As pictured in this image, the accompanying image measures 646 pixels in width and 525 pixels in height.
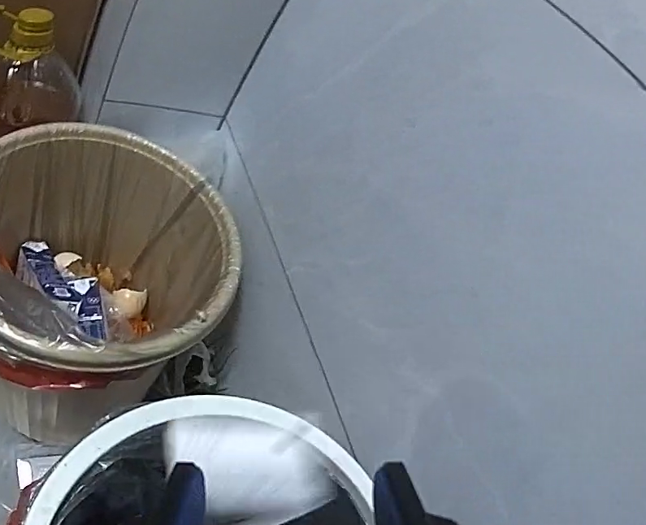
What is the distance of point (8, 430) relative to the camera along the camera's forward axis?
474mm

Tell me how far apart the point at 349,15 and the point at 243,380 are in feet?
1.185

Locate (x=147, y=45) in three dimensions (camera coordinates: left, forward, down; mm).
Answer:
(167, 440, -221)

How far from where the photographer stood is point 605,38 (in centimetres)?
20.6

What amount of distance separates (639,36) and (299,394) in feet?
1.198

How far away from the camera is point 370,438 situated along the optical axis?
0.338 metres

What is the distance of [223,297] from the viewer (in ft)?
1.330

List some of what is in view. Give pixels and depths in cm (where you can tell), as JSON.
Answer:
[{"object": "yellow cap", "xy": [34, 30], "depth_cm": 42.6}, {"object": "clear liner", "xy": [206, 204]}, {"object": "tiled wall", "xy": [580, 123], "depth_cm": 22.2}]

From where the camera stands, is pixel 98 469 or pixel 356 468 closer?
pixel 98 469

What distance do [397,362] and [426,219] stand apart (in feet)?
0.313

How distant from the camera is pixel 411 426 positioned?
0.307 metres

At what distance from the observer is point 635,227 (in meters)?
0.198

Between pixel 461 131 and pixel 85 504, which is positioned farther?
pixel 461 131

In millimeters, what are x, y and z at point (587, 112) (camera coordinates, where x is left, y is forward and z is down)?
(-132, 218, -80)

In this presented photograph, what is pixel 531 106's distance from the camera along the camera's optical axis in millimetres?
245

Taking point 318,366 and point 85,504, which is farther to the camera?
point 318,366

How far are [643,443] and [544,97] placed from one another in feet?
0.585

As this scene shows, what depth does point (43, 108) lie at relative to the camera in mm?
510
